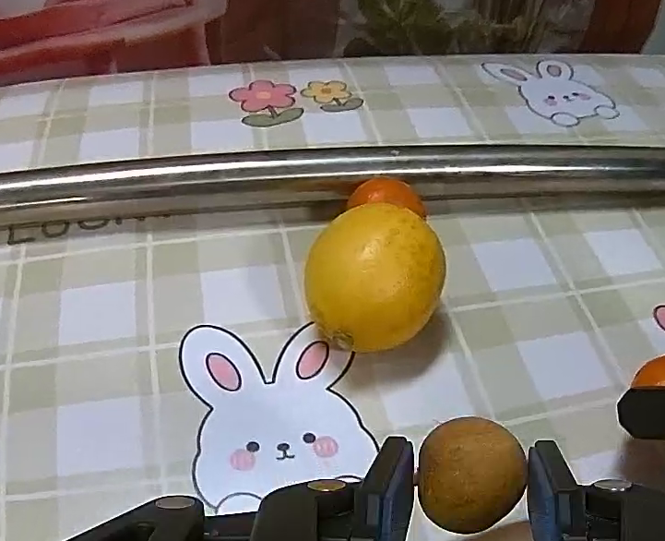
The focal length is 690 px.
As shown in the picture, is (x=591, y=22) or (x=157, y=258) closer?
(x=157, y=258)

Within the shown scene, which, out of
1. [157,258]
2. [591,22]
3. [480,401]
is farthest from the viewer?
[591,22]

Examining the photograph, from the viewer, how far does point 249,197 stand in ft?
1.09

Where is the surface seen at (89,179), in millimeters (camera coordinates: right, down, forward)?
(-120, -44, 319)

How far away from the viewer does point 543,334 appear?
0.986 ft

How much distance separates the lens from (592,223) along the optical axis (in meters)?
0.36

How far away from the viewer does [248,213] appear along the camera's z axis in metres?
0.34

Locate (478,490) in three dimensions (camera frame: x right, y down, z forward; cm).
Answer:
(2.8, 4.5, 13.2)

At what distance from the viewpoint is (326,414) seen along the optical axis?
0.872 ft

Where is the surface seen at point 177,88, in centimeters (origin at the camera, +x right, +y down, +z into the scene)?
(-10.3, -11.7, 42.9)

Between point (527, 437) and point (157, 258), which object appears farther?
point (157, 258)

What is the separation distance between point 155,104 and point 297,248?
6.19 inches

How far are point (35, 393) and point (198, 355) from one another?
72 mm

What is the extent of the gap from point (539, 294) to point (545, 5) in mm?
488

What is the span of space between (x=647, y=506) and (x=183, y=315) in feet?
0.77

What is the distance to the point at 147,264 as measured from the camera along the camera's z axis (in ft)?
1.03

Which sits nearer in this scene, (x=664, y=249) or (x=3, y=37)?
(x=664, y=249)

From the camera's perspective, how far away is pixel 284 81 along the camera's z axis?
17.31 inches

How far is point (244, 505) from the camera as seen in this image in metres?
0.24

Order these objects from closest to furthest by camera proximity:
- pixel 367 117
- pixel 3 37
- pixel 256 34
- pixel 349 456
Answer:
pixel 349 456 → pixel 367 117 → pixel 3 37 → pixel 256 34

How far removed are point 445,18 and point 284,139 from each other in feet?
1.21

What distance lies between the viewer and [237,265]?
31.9 cm

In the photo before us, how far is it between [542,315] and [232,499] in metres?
0.16
